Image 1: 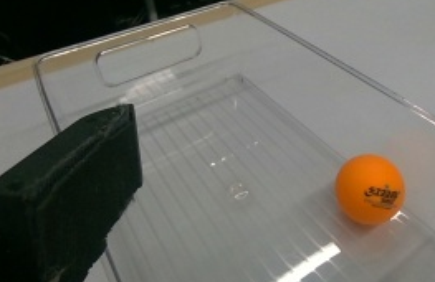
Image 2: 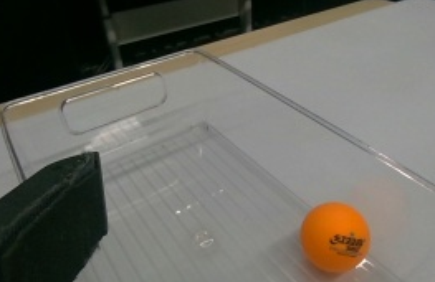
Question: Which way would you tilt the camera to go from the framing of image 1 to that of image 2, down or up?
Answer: Up

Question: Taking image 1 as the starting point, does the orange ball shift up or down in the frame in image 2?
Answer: Down

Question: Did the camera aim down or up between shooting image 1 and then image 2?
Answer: Up

